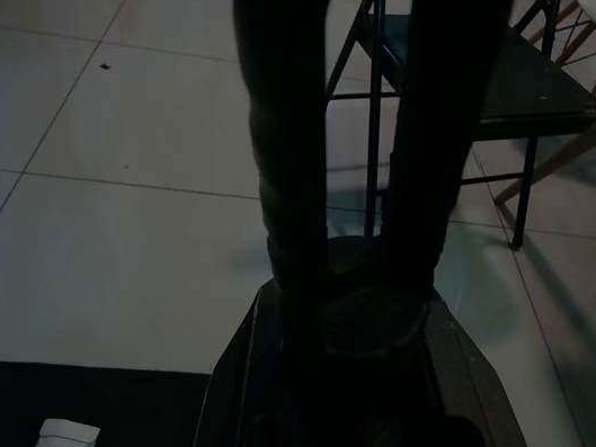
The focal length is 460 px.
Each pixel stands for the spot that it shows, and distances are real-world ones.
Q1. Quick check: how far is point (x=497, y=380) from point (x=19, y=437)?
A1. About 0.788 metres, straight-line.

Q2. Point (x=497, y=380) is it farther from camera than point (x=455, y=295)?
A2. nope

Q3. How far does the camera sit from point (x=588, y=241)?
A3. Roughly 1.085 metres from the viewpoint.

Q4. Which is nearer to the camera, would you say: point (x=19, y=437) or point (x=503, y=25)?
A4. Point (x=503, y=25), it seems.

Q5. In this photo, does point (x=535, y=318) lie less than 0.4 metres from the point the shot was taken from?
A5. nope

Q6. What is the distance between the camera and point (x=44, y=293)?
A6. Close to 0.814 metres.

